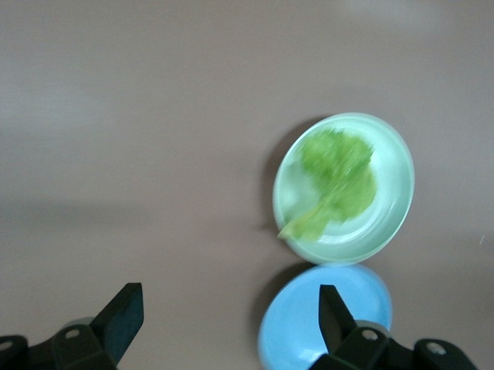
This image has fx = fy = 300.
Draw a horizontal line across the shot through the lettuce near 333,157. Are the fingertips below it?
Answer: yes
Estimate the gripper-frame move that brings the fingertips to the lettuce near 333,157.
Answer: 11.9 centimetres right; 8.2 centimetres up; 23.0 centimetres forward
